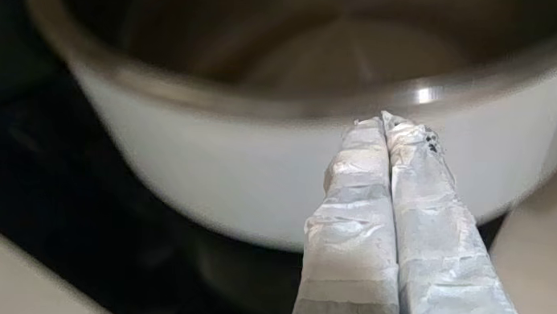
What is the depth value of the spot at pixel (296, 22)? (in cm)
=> Around 39.4 centimeters.
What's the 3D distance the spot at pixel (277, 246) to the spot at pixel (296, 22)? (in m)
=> About 0.189 meters.
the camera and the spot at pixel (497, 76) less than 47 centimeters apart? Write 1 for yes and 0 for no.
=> 1
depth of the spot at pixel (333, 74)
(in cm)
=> Looks like 35.3 centimeters.
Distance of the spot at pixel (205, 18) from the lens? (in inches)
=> Somewhere near 15.3 inches.
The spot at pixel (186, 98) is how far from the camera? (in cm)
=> About 20.7 centimeters from the camera.
